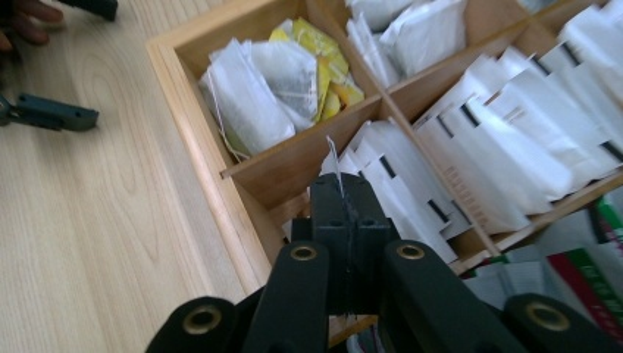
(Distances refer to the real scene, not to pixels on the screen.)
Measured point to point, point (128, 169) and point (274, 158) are fourteen centimetres apart.
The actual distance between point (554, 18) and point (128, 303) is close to twenty-six centimetres.
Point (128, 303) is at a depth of eighteen centimetres.
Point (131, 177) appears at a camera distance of twenty-one centimetres.
